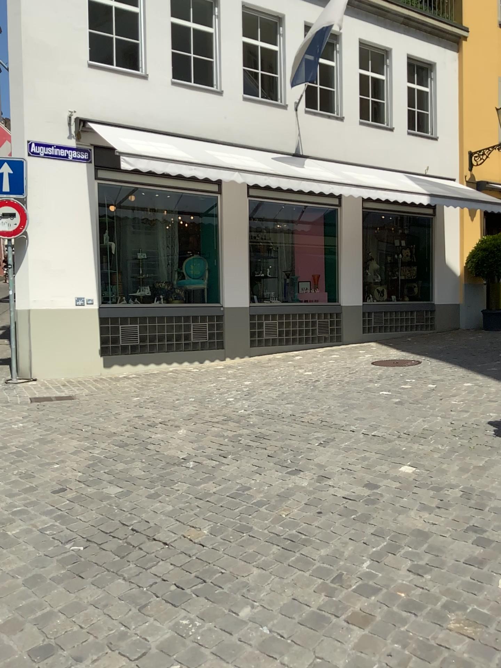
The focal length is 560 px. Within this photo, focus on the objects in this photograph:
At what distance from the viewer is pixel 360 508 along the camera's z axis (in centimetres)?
322

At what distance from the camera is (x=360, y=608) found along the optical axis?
7.40 feet

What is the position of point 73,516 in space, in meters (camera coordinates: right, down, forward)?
(-1.02, 1.06, 3.18)

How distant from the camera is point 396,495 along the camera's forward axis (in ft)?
11.2

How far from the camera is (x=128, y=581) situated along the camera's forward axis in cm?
247

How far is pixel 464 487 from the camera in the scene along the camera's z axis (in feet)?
11.6

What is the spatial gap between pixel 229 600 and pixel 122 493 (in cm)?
140

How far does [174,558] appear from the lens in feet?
8.76

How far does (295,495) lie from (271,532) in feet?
1.69

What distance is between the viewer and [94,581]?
2.47m

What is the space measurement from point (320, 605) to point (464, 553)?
859mm

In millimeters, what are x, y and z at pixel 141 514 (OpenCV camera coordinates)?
(-637, 1048, 3195)

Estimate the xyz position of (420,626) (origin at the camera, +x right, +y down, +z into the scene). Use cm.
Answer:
(65, 113, 214)

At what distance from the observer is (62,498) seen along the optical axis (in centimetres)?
345

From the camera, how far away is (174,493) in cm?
352
